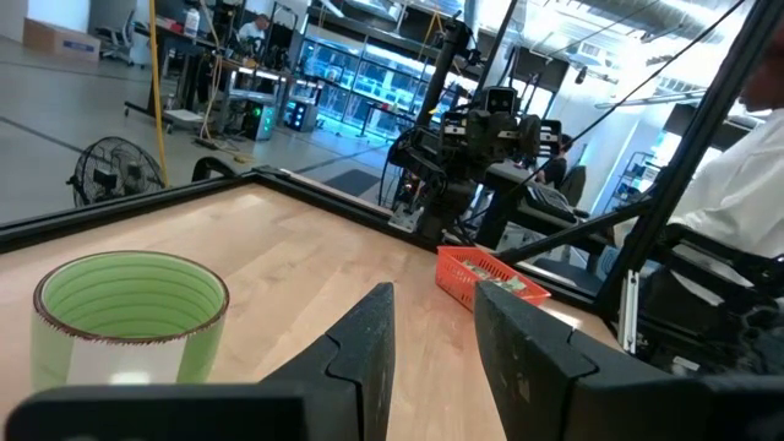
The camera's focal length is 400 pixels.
fingertips to the green cup @ 131,305: Left: 172 mm; down: 73 mm; forward: 112 mm
